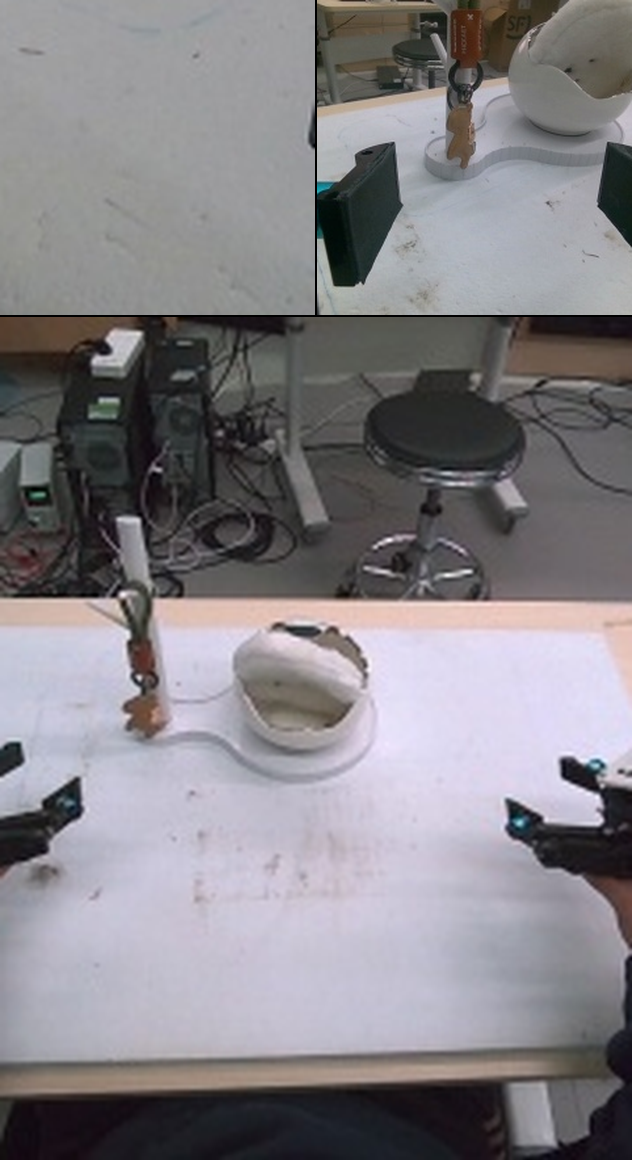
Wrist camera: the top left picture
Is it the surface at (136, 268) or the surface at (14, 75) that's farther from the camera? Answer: The surface at (14, 75)
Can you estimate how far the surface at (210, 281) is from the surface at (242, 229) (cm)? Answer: Approx. 1.9 cm
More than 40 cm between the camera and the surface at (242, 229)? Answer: Nope
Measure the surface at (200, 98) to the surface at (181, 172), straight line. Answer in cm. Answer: Approx. 3.1 cm
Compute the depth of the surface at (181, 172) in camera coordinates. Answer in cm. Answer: Approx. 20.8 cm
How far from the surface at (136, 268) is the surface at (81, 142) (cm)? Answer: Approx. 4.2 cm
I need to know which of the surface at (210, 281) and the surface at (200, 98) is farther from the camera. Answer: The surface at (200, 98)
